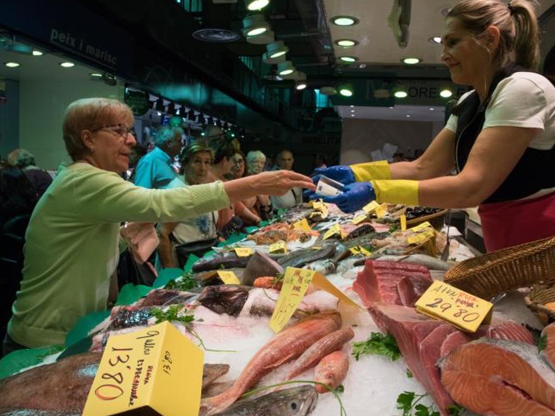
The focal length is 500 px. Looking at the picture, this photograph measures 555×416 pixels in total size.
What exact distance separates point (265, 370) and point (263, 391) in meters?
0.09

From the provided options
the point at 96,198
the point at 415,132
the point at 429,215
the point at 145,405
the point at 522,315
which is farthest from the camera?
the point at 415,132

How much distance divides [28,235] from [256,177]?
1166mm

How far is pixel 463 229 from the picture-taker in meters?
5.49

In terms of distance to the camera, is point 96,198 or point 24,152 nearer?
point 96,198

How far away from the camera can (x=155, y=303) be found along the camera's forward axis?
2.34m

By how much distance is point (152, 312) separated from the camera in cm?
209

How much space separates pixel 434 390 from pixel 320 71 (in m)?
13.0

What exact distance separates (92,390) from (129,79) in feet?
27.2

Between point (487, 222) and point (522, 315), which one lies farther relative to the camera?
point (487, 222)

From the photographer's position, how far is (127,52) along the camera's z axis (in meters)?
8.41

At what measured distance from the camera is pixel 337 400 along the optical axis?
1.38 m

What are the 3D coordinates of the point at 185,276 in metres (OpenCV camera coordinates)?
(-0.56, 0.42, 2.99)

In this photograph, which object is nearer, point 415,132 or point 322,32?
point 322,32

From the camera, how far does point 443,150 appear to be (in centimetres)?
299

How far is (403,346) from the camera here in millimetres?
1542

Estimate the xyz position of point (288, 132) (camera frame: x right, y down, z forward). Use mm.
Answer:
(619, -4451, 29112)

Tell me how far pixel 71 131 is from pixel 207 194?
2.63 feet

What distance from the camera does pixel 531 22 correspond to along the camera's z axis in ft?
7.72

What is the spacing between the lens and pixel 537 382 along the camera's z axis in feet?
3.67

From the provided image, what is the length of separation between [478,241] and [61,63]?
679 cm

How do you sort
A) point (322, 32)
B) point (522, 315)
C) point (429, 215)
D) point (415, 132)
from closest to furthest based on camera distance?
point (522, 315) < point (429, 215) < point (322, 32) < point (415, 132)

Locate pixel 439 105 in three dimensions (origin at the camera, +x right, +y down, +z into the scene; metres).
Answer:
(3.66, -2.32, 11.33)
